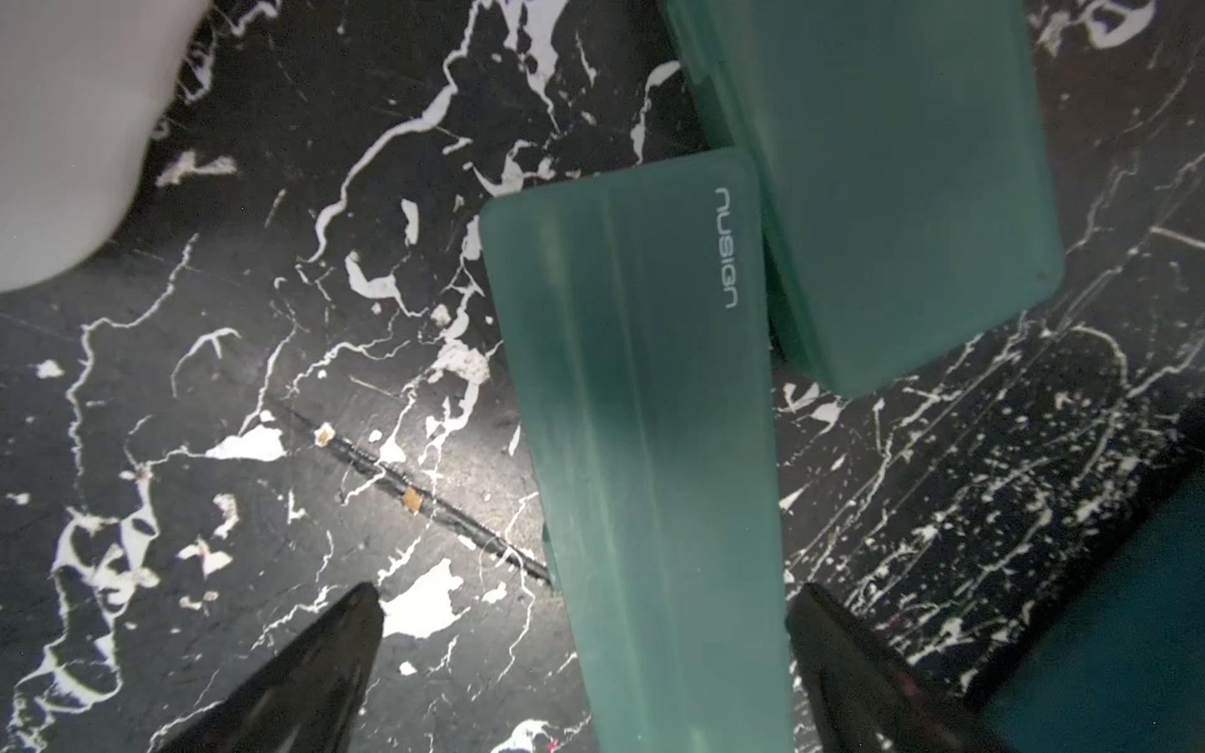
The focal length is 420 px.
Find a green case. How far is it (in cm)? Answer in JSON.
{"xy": [621, 257], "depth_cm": 9.9}
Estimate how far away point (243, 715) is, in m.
0.063
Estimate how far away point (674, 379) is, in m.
0.108
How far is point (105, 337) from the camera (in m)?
0.118
